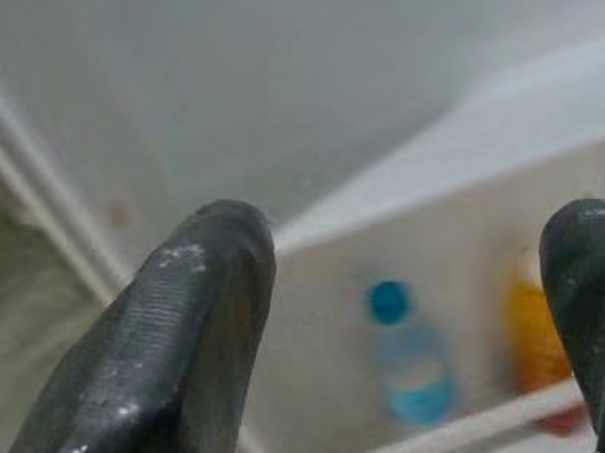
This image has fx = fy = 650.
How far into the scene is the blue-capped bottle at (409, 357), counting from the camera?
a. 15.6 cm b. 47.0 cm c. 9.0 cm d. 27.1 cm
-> b.
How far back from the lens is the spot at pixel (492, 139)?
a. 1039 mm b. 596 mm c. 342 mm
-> c.
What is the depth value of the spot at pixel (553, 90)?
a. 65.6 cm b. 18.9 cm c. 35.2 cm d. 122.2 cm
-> c.
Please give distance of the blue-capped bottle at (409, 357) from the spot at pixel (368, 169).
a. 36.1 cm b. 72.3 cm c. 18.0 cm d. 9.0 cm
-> c.
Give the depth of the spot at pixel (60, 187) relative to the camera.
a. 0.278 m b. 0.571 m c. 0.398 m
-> a.
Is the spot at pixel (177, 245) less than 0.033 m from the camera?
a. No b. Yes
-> a.
